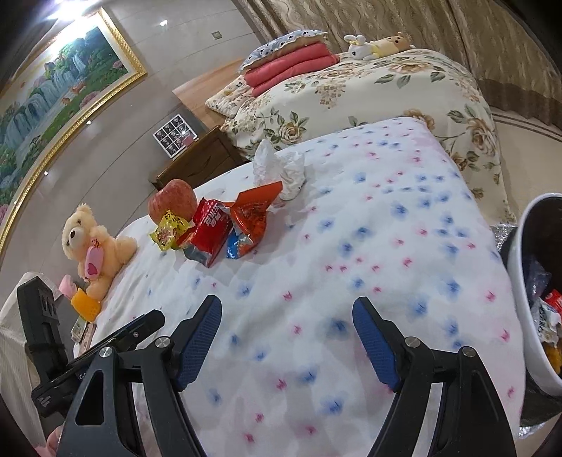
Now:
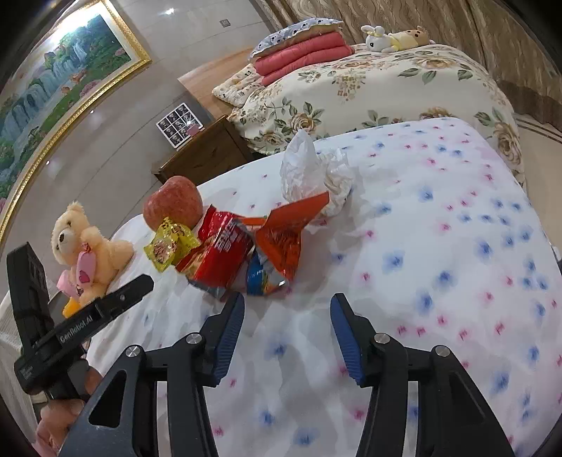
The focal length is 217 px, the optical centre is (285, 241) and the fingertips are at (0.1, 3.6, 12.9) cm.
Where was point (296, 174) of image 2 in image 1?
[260, 171]
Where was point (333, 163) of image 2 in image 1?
[289, 161]
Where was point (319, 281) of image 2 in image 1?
[277, 243]
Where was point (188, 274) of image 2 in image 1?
[184, 247]
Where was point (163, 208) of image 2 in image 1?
[165, 204]
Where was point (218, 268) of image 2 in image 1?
[206, 238]
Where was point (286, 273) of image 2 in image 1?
[253, 239]
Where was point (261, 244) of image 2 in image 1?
[235, 219]
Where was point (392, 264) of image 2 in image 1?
[325, 226]
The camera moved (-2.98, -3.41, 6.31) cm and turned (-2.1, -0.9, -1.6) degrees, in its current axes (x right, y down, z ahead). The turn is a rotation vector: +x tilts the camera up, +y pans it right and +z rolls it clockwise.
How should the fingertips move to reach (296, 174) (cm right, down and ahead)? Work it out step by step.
In image 1: (260, 171)
Lens distortion: small
Without the rotation = (260, 171) rotated by (2.1, 0.9, 1.6) degrees = (265, 162)
Disparity in x = 265 - 296 = -31 px
Pixels from centre = 265 - 285 = -20 px
Depth = (focal length * move right - pixels from centre * move ahead) / disparity = (217 * (-2.98) - (-20) * 6.31) / (-31) = (-646.66 - (-126.2)) / (-31) = -520.46 / (-31) = 16.8 cm
Right of the camera ~ 0.9 cm
Down from the camera ~ -5.4 cm
Offset = (right, down, depth) - fingertips = (0.9, -5.4, 16.8) - (0.1, 3.6, 12.9) = (0.8, -9.0, 3.9) cm
Between the fingers? no
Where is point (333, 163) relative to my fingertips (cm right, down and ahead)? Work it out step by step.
In image 1: (289, 161)
Lens distortion: too large to triangulate
Depth ~ 17.5 cm
Right of the camera ~ 4.1 cm
Down from the camera ~ -6.7 cm
Offset = (right, down, depth) - fingertips = (4.1, -6.7, 17.5) - (0.1, 3.6, 12.9) = (4.0, -10.3, 4.6) cm
Between the fingers? no
